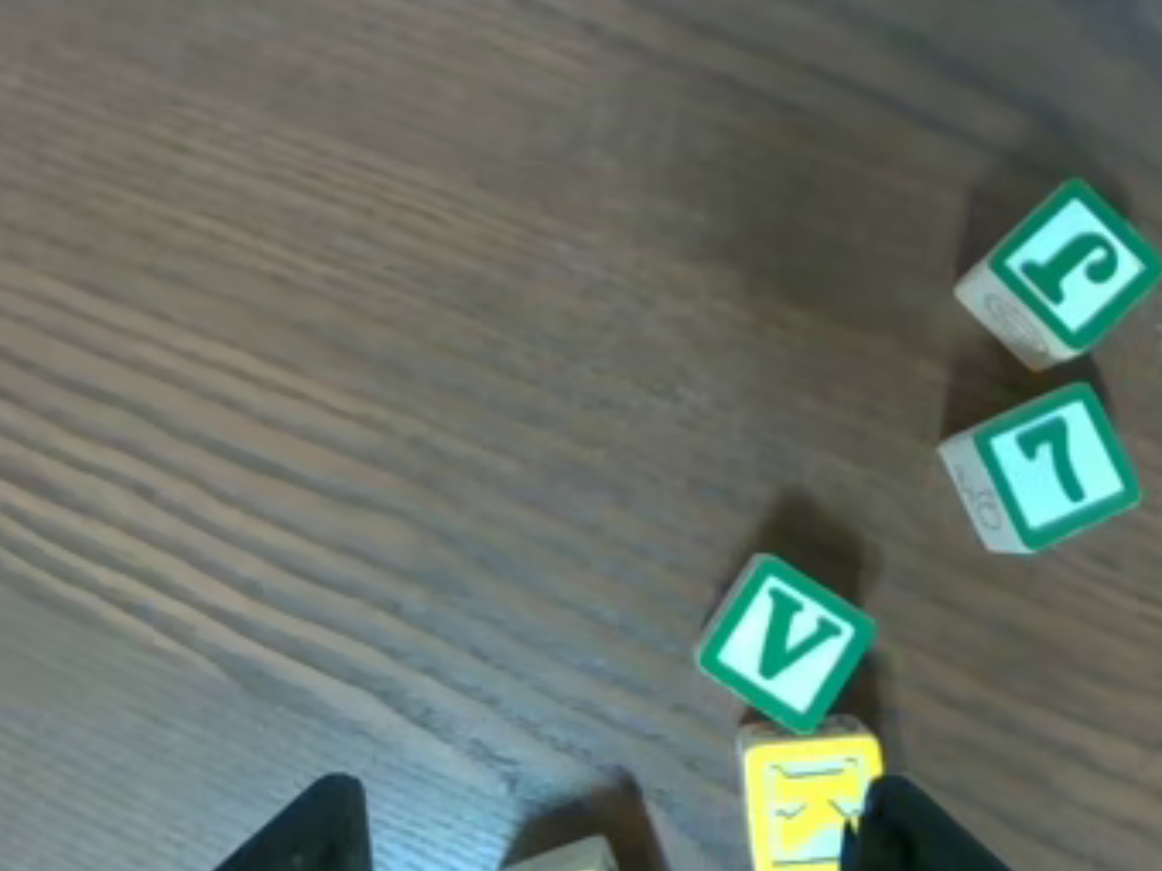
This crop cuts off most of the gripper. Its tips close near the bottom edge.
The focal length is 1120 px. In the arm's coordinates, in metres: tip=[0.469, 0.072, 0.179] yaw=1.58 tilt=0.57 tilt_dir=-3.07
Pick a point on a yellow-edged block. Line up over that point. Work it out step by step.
Yellow-edged block: at (808, 773)
Spot straight below the gripper: (622, 667)
Error right in the picture ≈ 0.042 m
Error up in the picture ≈ -0.020 m
Picture right, in the arm's axes = (cos(yaw), sin(yaw)) = (cos(1.58), sin(1.58)) = (-0.009, 1.000)
Picture up, in the arm's axes = (-sin(yaw), cos(yaw)) = (-1.000, -0.009)
Move = error right × picture right + error up × picture up = 0.042 × (-0.009, 1.000) + (-0.020) × (-1.000, -0.009) = (0.020, 0.042) m
Target = tip + move = (0.469, 0.072) + (0.020, 0.042) = (0.489, 0.114) m
Distance to move = √(0.020² + 0.042²) = 0.047 m
Lined up before the move (within 0.02 m)? 0.047 ≥ 0.02, so no
